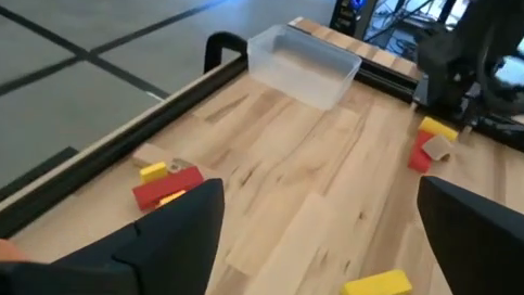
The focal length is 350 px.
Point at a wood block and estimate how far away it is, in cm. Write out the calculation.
Pixel: (153, 171)
Endpoints: (141, 177), (166, 167)
Span in pixels = √((166 - 141)² + (177 - 167)²) = 27 px
Physical span ≈ 3.0 cm
Depth = focal length · physical span / span in pixels = 350 · 3.0 / 27 = 38.9 cm
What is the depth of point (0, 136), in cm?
149.8
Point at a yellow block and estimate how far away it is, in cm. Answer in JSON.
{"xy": [385, 286], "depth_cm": 37.3}
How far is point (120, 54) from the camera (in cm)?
216.4
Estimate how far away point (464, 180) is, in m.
0.555
